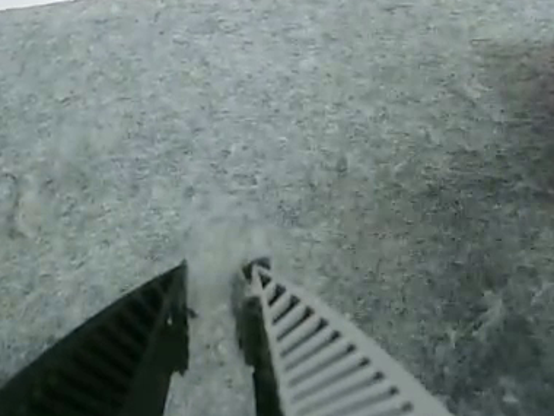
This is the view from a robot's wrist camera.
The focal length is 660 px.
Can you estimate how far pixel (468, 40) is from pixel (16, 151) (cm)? 24.5 centimetres
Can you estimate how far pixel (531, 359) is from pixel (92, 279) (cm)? 15.9 centimetres
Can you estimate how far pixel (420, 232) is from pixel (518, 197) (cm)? 4.5 centimetres
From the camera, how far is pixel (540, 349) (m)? 0.225 metres
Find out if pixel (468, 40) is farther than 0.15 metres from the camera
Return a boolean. true
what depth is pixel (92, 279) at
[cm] 25.5 centimetres
